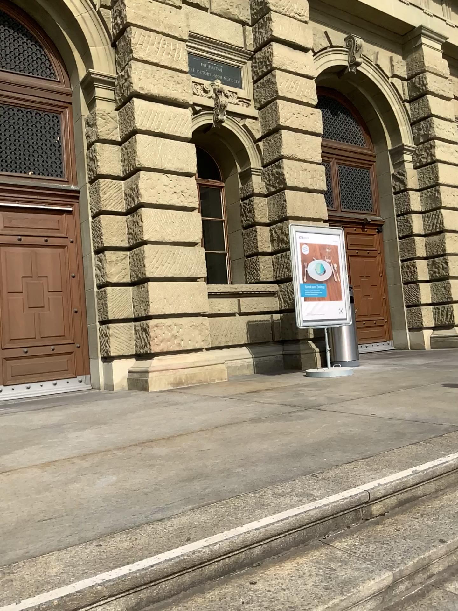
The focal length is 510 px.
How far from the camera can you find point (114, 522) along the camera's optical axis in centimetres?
193

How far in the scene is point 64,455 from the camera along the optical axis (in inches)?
124

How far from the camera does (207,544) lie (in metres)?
1.69

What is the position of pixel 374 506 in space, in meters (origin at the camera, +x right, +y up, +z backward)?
(0.63, -0.89, -2.19)

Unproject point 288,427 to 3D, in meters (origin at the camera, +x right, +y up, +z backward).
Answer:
(0.41, -0.87, -3.43)

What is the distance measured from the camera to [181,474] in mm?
2488

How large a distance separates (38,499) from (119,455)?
73cm

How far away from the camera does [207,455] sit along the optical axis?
2826 mm

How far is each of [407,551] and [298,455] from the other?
2.95 ft

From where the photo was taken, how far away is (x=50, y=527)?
1.93m

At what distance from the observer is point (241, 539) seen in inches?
68.5

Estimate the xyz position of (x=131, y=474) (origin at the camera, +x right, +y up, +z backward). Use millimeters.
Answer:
(-485, -883, -2551)

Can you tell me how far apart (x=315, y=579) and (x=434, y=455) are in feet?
3.42

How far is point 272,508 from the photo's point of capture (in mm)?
1962

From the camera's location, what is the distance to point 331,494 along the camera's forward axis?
2.08 m
